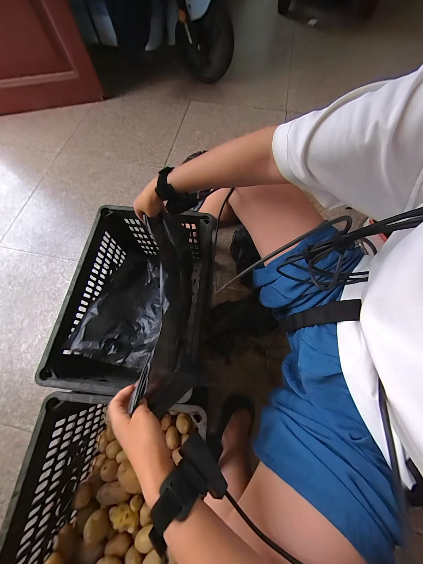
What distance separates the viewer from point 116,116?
1.17 metres

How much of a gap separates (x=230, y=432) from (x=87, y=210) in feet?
3.47

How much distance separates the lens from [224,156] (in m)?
0.29

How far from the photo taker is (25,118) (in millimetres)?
1149

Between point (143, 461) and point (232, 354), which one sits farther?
point (232, 354)

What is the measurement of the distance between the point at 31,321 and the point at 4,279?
0.776 ft

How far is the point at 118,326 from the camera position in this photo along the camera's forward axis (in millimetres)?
495

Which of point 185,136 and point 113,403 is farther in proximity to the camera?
point 185,136

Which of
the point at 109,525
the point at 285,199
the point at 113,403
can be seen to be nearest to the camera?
the point at 113,403

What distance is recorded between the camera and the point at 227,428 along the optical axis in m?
0.54

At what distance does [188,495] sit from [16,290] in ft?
3.20

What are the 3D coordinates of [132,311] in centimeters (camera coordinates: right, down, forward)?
(-21.5, 8.1, 53.3)

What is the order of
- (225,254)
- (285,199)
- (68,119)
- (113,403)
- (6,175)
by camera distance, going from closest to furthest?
1. (113,403)
2. (285,199)
3. (225,254)
4. (6,175)
5. (68,119)

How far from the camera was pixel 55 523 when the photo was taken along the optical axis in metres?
0.43

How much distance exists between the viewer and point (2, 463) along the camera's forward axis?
597mm

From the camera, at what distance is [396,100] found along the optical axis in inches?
6.61

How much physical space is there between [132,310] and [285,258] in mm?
411

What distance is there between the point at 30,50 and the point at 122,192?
2.826 feet

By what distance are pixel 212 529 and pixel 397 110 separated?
414 mm

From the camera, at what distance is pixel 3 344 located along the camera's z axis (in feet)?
2.35

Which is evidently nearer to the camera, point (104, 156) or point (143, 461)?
point (143, 461)

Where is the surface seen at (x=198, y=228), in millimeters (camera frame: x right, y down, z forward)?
(-41, -169, 620)

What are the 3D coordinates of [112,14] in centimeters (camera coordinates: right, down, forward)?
(-44.8, -121.8, 88.9)
